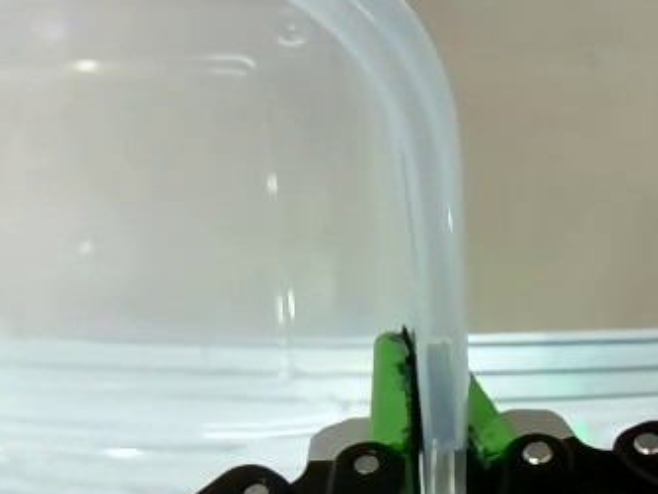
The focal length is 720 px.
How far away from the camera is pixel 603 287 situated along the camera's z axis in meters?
0.382

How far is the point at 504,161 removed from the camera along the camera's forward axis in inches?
13.85

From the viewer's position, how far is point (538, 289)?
38.4 centimetres

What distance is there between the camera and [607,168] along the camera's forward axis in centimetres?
35.1

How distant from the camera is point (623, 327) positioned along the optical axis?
393mm

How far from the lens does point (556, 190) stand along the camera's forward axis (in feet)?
1.173

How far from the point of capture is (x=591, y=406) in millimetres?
597

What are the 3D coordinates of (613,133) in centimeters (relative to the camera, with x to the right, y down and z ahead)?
(14.4, -5.7, 34.2)

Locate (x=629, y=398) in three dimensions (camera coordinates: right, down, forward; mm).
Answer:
(265, 138, 592)

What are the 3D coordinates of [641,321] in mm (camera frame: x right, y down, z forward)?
(181, 45, 391)

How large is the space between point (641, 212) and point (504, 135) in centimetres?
9.0

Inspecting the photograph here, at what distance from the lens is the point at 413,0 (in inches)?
12.57

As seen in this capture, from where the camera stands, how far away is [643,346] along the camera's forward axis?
56.6 cm
